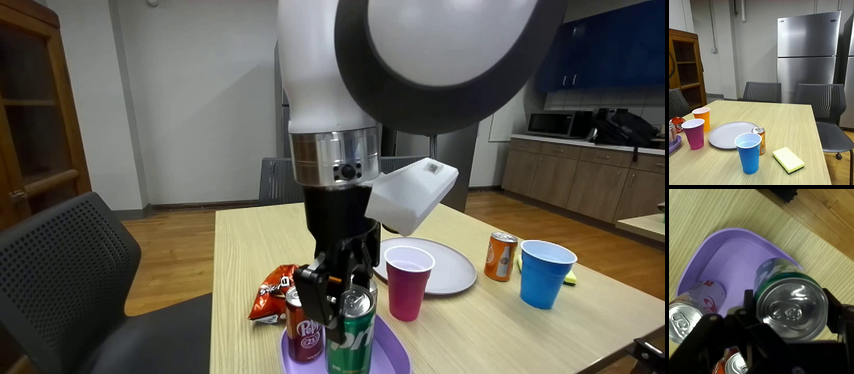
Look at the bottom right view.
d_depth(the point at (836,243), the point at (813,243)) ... 0.769 m
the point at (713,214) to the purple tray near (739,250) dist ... 0.067 m
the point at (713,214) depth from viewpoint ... 0.288 m
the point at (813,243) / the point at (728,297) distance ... 0.164 m
